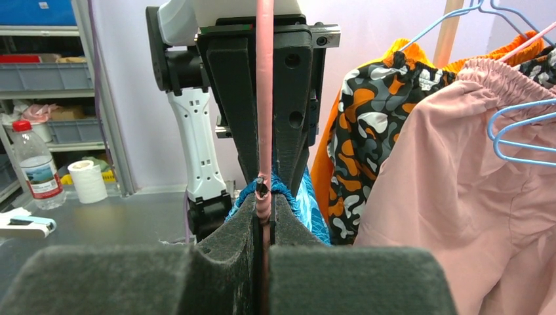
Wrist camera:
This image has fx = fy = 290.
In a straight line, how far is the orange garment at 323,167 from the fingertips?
322 millimetres

